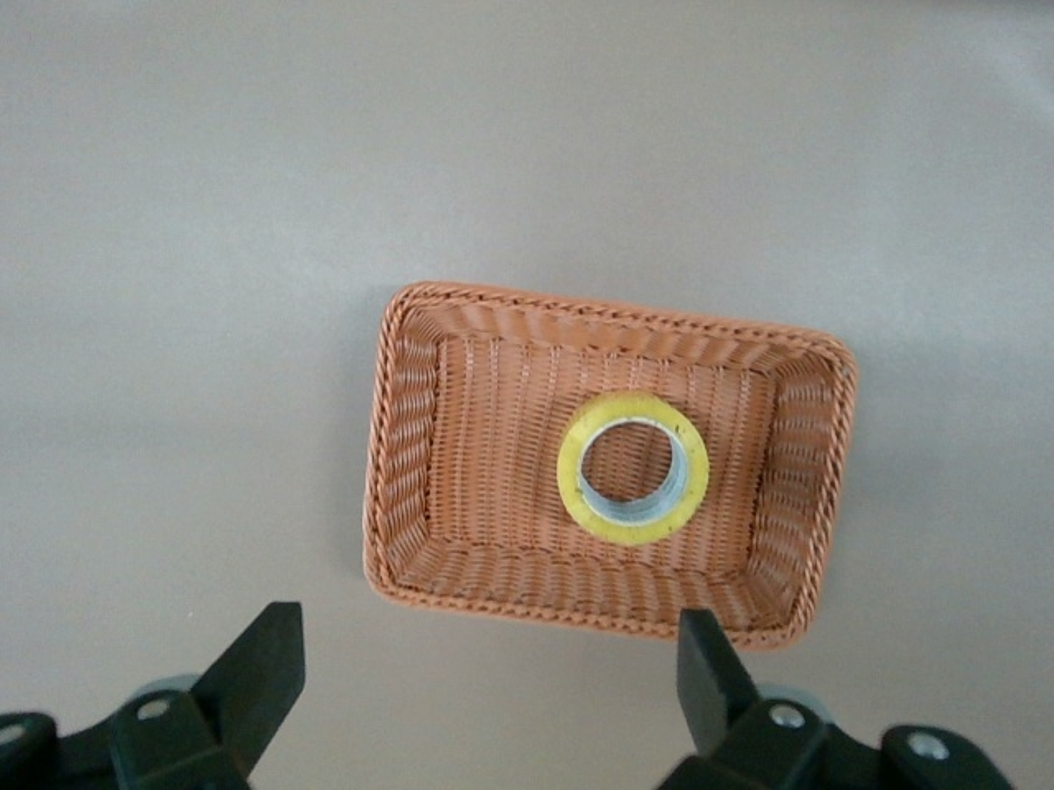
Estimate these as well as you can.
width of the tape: 12 cm
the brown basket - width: 25 cm
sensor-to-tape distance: 49 cm
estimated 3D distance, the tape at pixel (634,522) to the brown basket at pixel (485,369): 17 cm
